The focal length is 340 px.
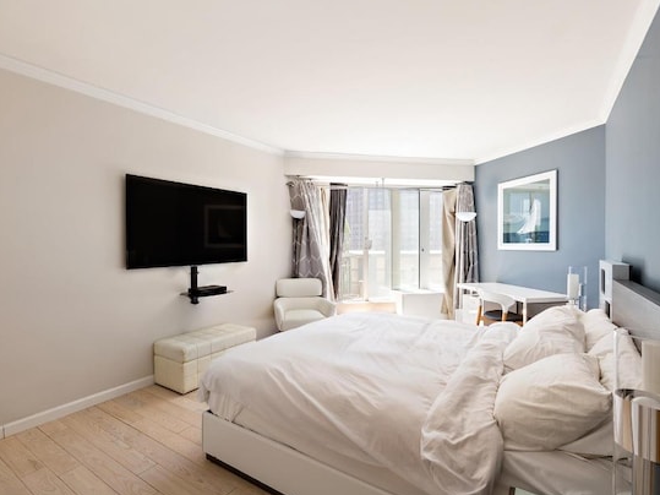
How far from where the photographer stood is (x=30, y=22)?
1898 mm

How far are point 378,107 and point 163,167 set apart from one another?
2.14m

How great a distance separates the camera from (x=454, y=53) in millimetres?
2326

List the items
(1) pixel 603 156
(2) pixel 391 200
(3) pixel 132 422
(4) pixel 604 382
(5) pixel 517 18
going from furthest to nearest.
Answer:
(2) pixel 391 200
(1) pixel 603 156
(3) pixel 132 422
(5) pixel 517 18
(4) pixel 604 382

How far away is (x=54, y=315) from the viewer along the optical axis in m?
2.49

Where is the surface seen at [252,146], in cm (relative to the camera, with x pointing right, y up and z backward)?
(-99, 128, -430)

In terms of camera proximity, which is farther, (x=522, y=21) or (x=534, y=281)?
(x=534, y=281)

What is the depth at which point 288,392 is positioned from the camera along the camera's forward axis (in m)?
1.77

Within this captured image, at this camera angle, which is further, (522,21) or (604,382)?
(522,21)

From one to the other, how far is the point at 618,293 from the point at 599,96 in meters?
1.91

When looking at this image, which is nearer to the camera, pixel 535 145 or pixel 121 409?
pixel 121 409

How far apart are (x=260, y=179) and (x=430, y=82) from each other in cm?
243

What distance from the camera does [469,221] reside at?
207 inches

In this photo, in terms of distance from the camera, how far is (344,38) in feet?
6.96

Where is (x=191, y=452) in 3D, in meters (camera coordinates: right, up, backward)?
(-0.89, -1.31, -2.12)

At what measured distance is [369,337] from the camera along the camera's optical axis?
8.60ft

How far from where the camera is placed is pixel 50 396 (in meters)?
2.46

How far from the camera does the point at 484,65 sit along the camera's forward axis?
8.20 ft

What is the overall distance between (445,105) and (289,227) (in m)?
2.58

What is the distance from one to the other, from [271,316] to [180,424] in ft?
7.18

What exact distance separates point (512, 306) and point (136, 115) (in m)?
4.47

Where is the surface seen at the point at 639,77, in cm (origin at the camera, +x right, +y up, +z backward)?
(185, 102, -219)

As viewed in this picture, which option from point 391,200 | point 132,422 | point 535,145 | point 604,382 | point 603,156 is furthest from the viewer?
point 391,200
